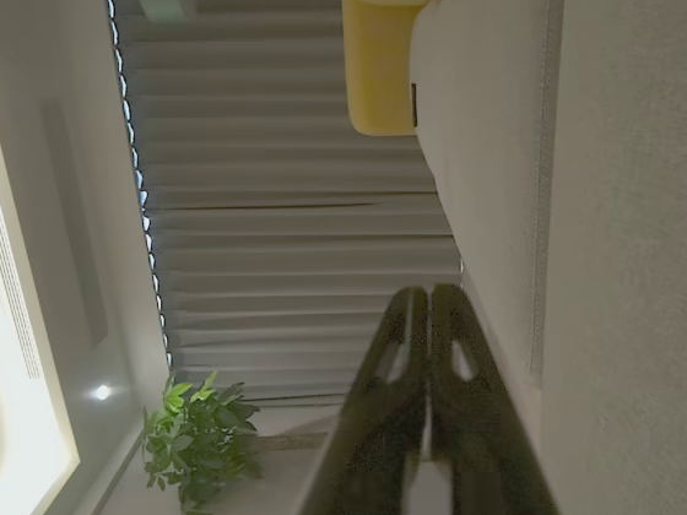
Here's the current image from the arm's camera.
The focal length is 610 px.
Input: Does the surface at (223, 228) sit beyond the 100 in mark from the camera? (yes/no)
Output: Yes
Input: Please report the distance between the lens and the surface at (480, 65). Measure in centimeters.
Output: 79.8 cm
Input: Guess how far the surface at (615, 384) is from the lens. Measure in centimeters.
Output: 27.6 cm
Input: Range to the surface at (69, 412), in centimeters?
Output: 382.2 cm
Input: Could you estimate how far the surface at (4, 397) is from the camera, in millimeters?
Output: 3155 mm
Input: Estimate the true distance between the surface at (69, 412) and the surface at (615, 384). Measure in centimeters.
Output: 404.7 cm
